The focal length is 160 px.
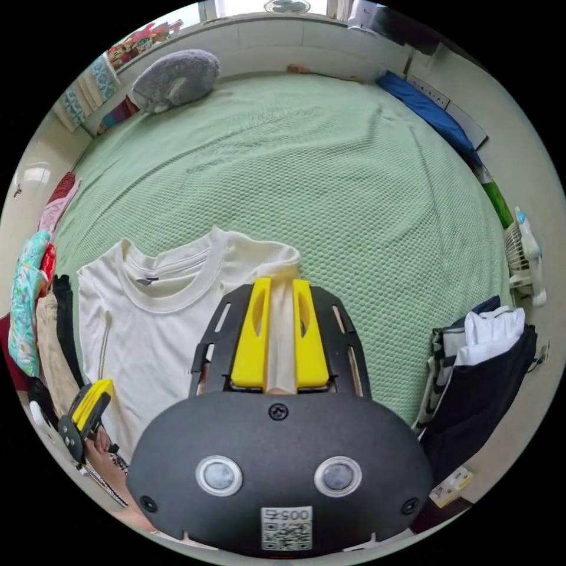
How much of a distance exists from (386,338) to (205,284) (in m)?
0.203

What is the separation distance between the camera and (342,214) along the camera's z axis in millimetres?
179

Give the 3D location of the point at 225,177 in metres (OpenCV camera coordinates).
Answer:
(-0.083, -0.153, 0.192)

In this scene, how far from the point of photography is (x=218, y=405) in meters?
0.044

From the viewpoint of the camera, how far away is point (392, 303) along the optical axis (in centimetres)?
15.7

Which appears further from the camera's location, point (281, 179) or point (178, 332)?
point (281, 179)

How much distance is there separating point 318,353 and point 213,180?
0.808ft

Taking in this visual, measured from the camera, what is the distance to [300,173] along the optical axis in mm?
192

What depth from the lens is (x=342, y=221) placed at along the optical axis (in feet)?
0.580

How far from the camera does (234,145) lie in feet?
0.727

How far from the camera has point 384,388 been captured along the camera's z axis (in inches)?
5.61

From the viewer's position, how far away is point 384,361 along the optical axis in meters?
0.147

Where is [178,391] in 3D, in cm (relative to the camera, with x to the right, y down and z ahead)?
(-12.7, 12.4, 14.8)

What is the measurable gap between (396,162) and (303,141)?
0.171 m

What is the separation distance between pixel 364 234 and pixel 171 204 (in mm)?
264

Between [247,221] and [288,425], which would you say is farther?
[247,221]

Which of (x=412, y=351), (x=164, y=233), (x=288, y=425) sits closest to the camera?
(x=288, y=425)

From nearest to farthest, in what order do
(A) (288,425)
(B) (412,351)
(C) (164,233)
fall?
1. (A) (288,425)
2. (B) (412,351)
3. (C) (164,233)

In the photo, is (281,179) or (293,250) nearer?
(293,250)

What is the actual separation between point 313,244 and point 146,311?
0.219 m

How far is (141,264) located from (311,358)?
0.754 feet

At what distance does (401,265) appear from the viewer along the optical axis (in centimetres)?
16.5

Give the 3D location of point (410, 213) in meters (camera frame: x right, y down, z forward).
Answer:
(0.176, -0.104, 0.179)
